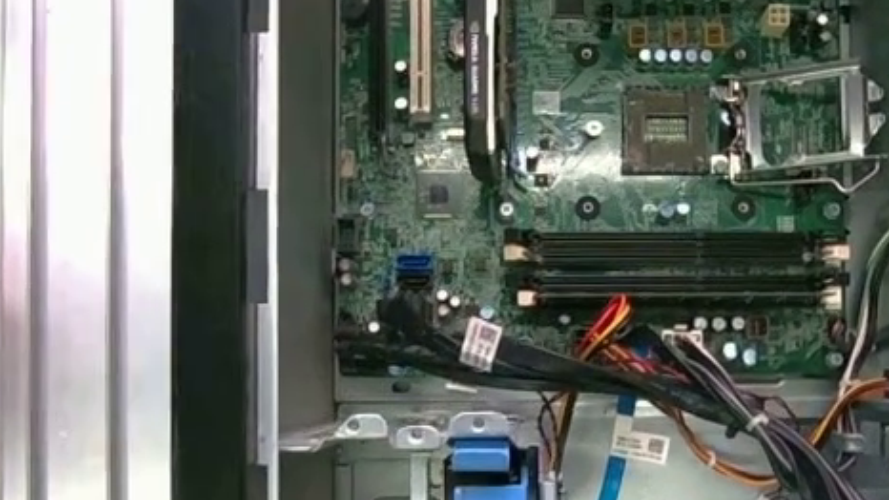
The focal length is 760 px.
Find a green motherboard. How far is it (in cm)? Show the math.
Pixel: (626, 0)
Endpoints: (340, 134), (746, 134)
Span in the image = 746 - 340 = 406 px
True span ≈ 19.4 cm
Depth = focal length * true span / span in the image = 760 * 19.4 / 406 = 36.3 cm
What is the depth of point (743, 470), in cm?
37.4
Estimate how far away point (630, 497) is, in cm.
37.8
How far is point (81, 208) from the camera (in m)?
0.377
